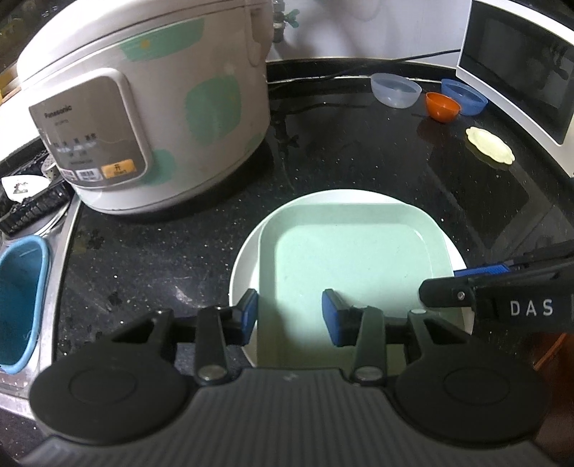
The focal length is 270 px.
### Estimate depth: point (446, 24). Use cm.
40.4cm.

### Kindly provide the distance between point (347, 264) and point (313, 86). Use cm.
37.7cm.

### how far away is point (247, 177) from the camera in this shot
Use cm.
28.1cm.

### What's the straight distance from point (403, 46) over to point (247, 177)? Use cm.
48.9cm.

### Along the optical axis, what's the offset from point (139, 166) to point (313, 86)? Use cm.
25.0cm.

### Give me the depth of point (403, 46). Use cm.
45.2cm.

